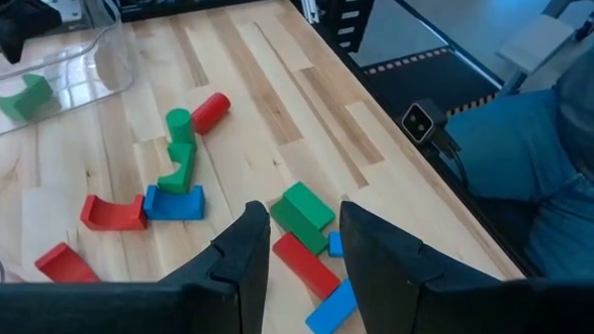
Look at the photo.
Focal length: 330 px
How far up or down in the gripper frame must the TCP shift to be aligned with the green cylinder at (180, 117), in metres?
0.026 metres down
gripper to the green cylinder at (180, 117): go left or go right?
Left
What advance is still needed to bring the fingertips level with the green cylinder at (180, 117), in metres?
0.285 metres
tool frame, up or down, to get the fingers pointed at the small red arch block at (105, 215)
Down
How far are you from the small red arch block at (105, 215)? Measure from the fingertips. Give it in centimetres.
31.8 centimetres
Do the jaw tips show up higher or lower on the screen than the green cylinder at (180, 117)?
Lower
